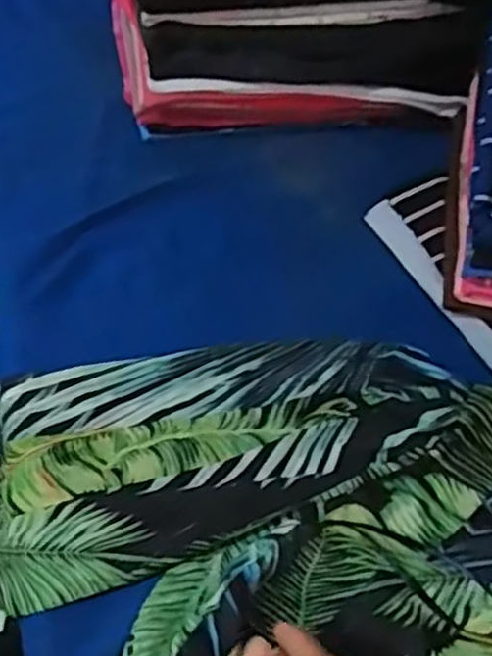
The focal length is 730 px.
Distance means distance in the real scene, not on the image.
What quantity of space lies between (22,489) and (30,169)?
0.256 m

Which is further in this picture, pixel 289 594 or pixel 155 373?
pixel 155 373

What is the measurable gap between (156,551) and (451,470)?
20.8 cm

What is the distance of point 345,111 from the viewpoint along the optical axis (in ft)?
2.068

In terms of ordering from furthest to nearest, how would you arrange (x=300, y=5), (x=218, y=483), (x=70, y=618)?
(x=300, y=5)
(x=218, y=483)
(x=70, y=618)

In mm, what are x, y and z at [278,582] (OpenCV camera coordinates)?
(20, 158, 448)

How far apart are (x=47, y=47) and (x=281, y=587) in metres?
0.469

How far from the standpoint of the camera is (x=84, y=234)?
0.550m

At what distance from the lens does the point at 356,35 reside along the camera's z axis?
0.577 m

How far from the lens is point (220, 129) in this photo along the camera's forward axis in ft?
2.048

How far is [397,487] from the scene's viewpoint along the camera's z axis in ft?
1.625

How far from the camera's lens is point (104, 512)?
448 mm

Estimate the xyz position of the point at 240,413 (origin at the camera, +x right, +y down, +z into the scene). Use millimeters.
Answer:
(-5, 60, 509)

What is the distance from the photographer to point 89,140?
59.1 cm

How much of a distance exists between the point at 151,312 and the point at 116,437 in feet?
0.353

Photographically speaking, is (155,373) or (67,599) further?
(155,373)

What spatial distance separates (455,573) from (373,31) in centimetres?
39.5

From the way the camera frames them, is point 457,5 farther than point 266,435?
Yes

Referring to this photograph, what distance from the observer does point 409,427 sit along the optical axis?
1.627 ft

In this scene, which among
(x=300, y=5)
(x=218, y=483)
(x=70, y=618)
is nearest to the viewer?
(x=70, y=618)

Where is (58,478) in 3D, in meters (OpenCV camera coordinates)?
(-0.122, 0.097, 0.461)

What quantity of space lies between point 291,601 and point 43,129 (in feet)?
1.322

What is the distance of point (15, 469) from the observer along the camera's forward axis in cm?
46.6
